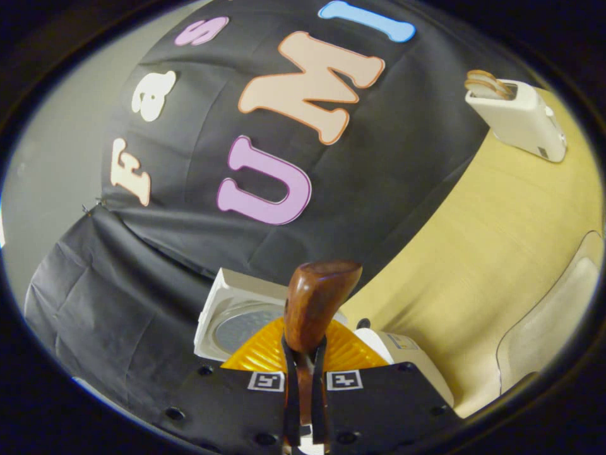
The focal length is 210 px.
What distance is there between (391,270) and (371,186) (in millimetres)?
292

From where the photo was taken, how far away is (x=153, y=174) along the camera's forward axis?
1.775 feet

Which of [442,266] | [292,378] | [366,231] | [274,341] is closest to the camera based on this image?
[292,378]

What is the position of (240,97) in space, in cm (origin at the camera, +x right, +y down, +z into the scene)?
(-16.6, -40.0, 41.8)

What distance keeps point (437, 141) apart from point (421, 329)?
1.769ft

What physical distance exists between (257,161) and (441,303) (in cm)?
60.1

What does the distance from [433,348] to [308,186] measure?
545 mm

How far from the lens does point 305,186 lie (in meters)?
0.552

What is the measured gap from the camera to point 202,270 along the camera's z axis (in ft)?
2.384

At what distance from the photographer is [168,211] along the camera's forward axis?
2.039ft

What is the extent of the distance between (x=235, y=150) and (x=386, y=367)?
58.8 cm

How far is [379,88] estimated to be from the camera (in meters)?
0.378

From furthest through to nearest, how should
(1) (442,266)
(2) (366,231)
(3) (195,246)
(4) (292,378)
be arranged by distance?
(3) (195,246), (2) (366,231), (1) (442,266), (4) (292,378)

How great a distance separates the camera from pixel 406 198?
1.708 ft

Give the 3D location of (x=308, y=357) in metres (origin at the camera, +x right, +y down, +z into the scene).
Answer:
(0.003, 0.076, 0.084)

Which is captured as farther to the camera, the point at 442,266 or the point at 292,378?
the point at 442,266

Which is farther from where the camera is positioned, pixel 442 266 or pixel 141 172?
pixel 141 172

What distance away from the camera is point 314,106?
0.431 metres

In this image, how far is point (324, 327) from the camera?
0.083 m

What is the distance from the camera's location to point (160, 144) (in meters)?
0.484

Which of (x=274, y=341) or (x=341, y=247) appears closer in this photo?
(x=274, y=341)

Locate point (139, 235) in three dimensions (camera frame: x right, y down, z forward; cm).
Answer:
(-76.3, 3.4, 71.2)

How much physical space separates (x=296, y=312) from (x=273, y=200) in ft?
1.736
